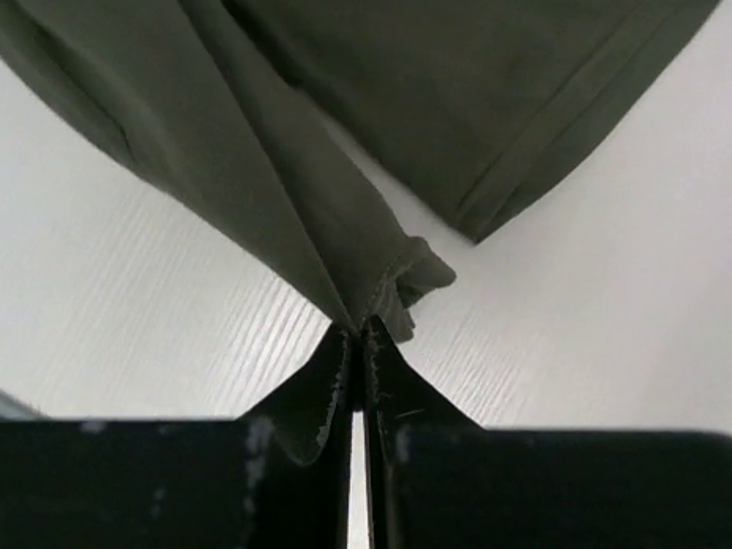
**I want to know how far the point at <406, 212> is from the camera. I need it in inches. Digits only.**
14.2

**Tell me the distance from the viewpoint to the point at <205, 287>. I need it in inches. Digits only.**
14.4

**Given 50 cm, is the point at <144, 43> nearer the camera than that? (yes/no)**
Yes.

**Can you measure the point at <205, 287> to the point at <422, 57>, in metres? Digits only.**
0.184

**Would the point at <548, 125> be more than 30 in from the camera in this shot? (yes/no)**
No.

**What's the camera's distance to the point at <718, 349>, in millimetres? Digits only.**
362

